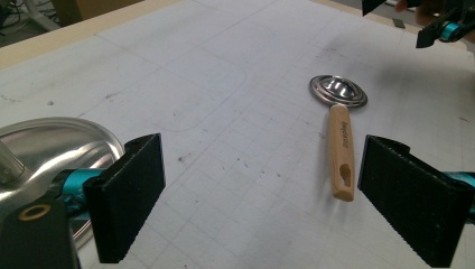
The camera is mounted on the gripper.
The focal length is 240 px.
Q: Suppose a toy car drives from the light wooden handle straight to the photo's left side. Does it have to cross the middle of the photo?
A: Yes
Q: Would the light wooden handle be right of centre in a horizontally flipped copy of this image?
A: No
